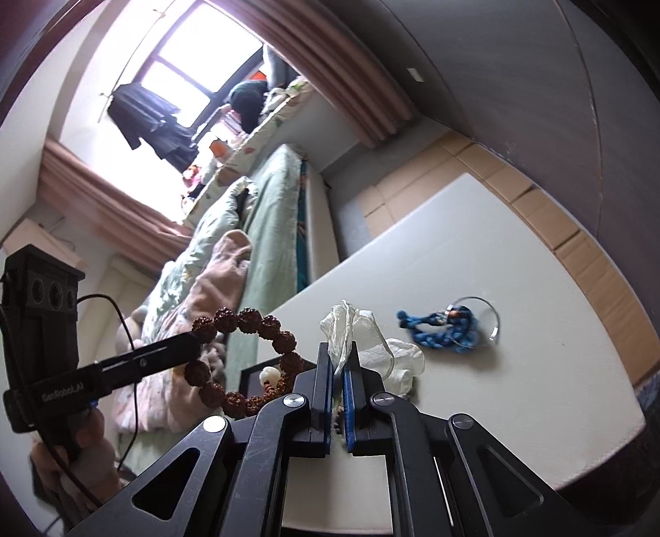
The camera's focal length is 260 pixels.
Operator: Checking: how far is pixel (307, 198) from my camera right now?
Robot: around 117.1 centimetres
Operator: Tell which is farther away: pixel (489, 399) or pixel (540, 398).
Robot: pixel (489, 399)
Operator: Length of the straight line joining pixel (156, 226) and pixel (500, 458)?
Robot: around 233.9 centimetres
Operator: In this picture, how far from the camera is pixel (345, 103)?
Robot: around 130.1 centimetres
Operator: what depth is pixel (283, 320) at
Robot: around 42.4 centimetres
Operator: Which one is closer to the lens, pixel (156, 226) or pixel (500, 458), in this image?
Robot: pixel (500, 458)
